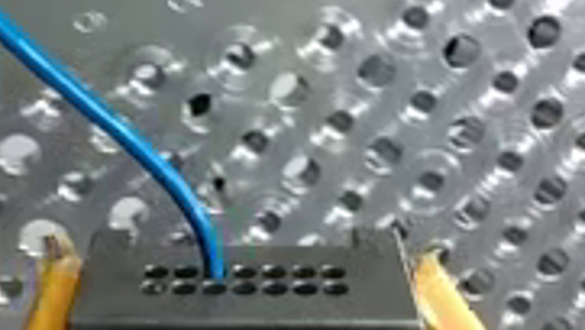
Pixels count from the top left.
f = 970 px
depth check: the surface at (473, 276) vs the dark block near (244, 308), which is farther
The surface at (473, 276).

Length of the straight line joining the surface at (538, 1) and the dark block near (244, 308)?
Approx. 13.6 centimeters.

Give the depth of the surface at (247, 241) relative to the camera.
Approx. 22.4 centimeters.

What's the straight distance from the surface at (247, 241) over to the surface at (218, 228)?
Approx. 0.8 centimeters.

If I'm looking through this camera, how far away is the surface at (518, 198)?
Approx. 24.0 centimeters.

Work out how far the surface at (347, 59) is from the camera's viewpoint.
Approx. 21.5 centimeters.

